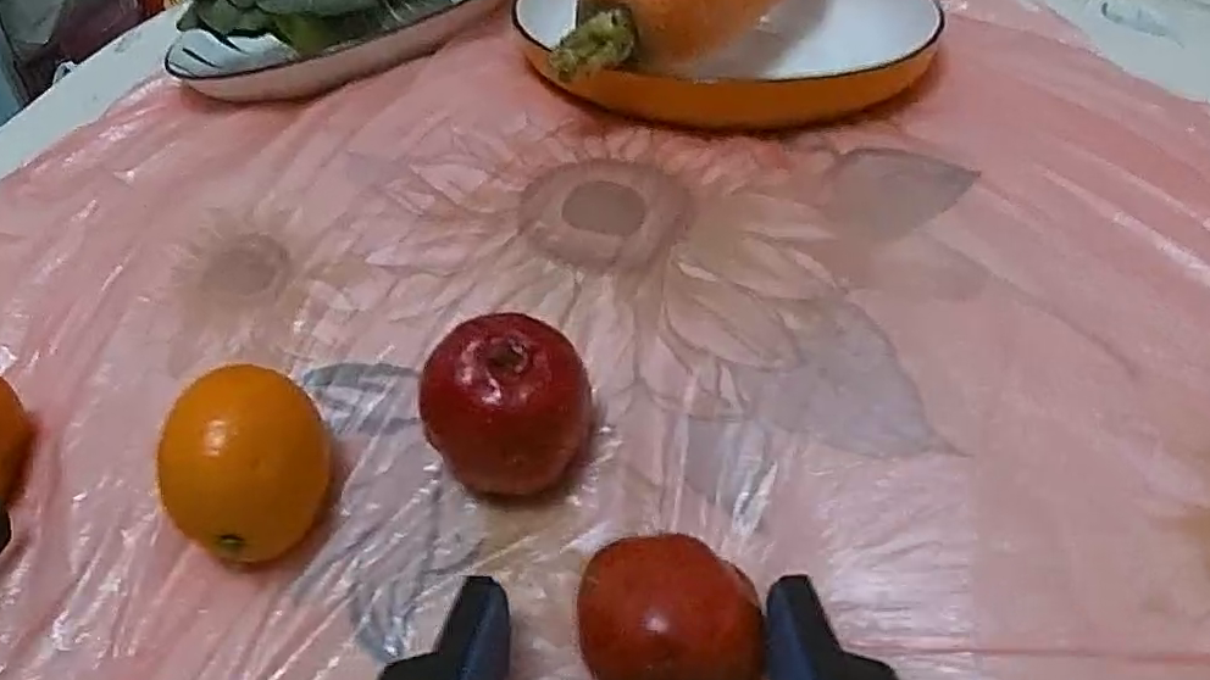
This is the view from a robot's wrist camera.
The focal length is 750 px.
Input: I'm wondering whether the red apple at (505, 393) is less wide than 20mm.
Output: nope
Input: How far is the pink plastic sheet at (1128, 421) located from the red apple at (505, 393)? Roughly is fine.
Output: Just about 136mm.
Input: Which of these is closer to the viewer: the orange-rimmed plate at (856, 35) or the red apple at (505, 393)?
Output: The closer one is the red apple.
